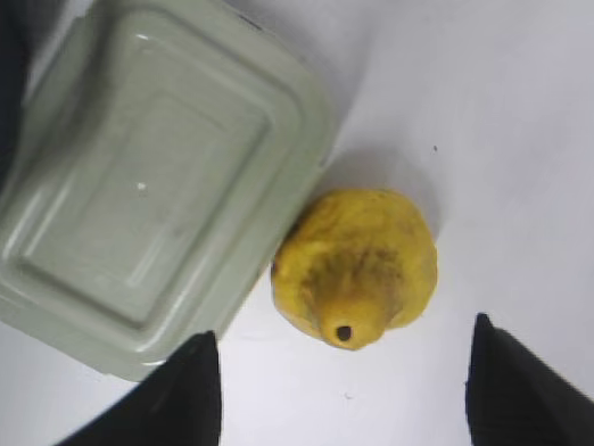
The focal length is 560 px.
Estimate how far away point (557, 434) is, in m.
0.080
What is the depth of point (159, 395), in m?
0.090
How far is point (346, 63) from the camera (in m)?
0.266
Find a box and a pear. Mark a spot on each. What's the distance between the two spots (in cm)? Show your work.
Box: at (143, 192), depth ≈ 21.1 cm
Pear: at (354, 266), depth ≈ 20.7 cm
Difference in the image plane ≈ 8.4 cm
Depth difference = 21.1 - 20.7 = 0.4 cm
Straight-line distance = sqrt(difference in the image plane^2 + depth difference^2) = sqrt(8.4^2 + 0.4^2) = 8.4 cm
